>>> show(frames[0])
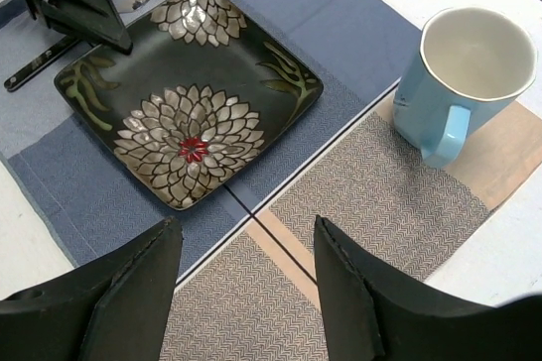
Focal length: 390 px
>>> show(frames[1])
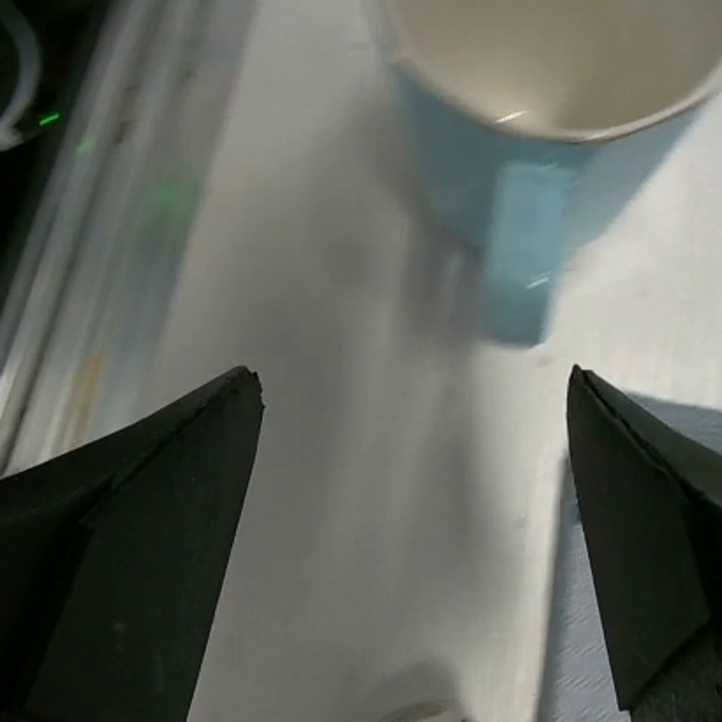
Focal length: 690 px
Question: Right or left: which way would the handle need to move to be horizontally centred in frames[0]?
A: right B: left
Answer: B

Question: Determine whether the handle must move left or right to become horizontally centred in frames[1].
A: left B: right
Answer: A

